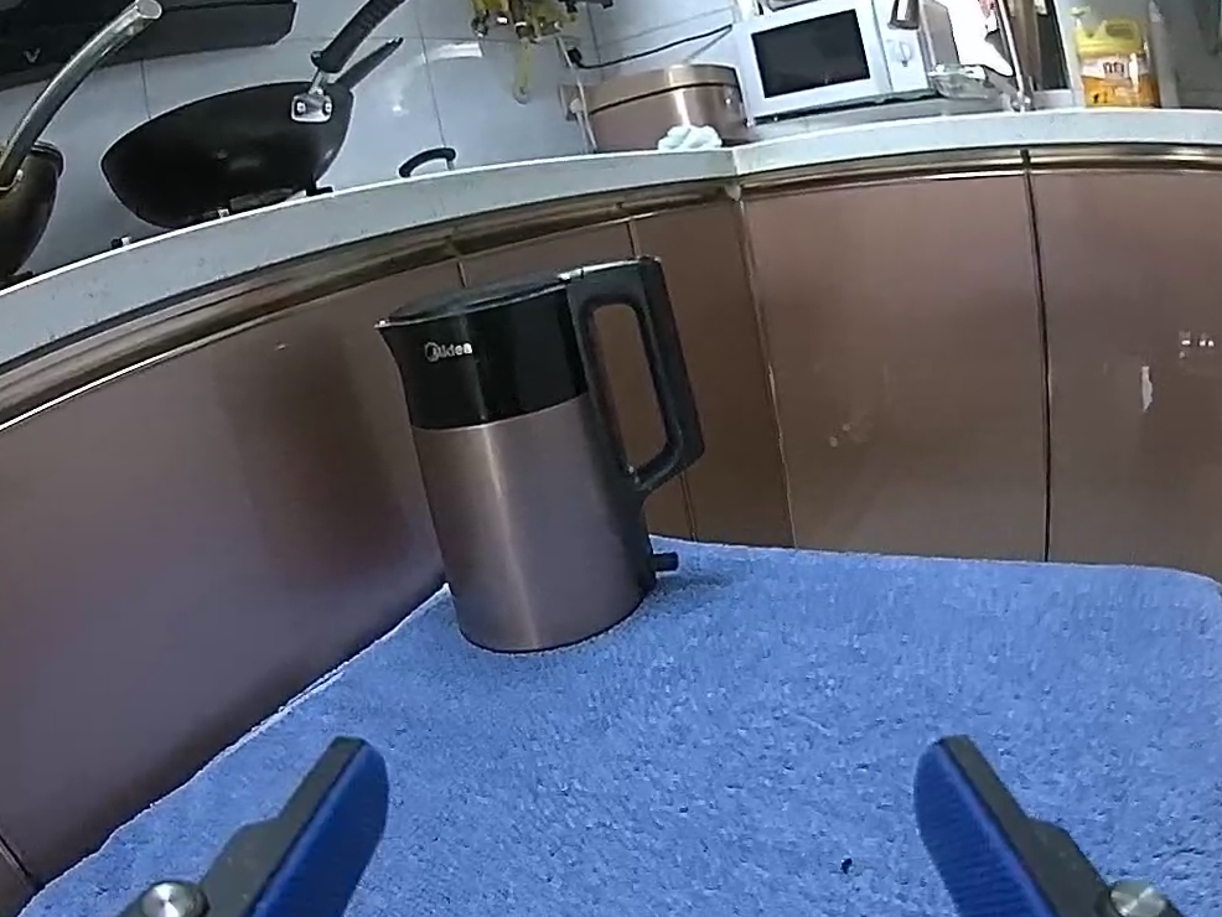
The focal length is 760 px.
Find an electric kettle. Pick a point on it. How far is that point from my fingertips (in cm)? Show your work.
Where the fingertips would meet: at (652, 732), depth ≈ 13.1 cm
Electric kettle: at (539, 457), depth ≈ 47.9 cm
Ahead = object depth - fingertip depth = 47.9 - 13.1 = 34.8 cm
Right of the fingertips ≈ -7.2 cm
Down from the fingertips ≈ -8.3 cm
Straight-line distance = sqrt(ahead^2 + right^2 + down^2) = sqrt(34.8^2 + (-7.2)^2 + (-8.3)^2) = 36.5 cm
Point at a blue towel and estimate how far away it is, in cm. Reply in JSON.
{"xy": [726, 890], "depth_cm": 29.7}
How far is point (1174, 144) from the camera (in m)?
0.71
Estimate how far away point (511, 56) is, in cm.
139.2
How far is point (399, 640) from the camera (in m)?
0.56
